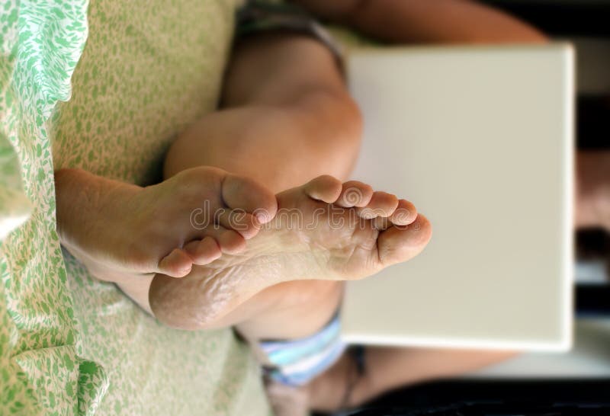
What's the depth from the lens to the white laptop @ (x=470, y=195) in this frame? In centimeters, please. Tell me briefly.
90 cm, roughly.
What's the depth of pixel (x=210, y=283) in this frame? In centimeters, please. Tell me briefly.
64 cm, roughly.
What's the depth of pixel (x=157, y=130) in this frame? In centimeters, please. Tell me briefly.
78 cm, roughly.
